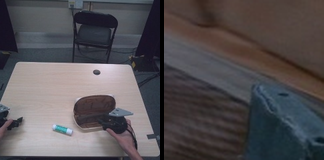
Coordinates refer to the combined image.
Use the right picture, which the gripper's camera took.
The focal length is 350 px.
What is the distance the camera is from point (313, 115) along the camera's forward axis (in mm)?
83

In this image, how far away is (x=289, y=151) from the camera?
79mm

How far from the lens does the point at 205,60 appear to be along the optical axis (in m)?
0.098

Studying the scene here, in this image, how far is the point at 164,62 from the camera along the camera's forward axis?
0.095m

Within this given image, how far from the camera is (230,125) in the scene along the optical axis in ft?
0.319

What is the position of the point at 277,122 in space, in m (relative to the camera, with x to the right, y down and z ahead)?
(0.007, 0.009, 0.082)

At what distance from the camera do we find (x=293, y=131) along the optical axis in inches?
3.03

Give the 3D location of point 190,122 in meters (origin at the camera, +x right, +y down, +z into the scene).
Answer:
(-0.018, 0.014, 0.117)

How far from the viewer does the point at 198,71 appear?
0.314ft

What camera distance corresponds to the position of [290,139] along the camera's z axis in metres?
0.077

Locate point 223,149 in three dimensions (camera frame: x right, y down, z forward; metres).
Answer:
(-0.006, 0.020, 0.100)

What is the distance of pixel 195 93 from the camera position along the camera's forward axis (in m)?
0.096
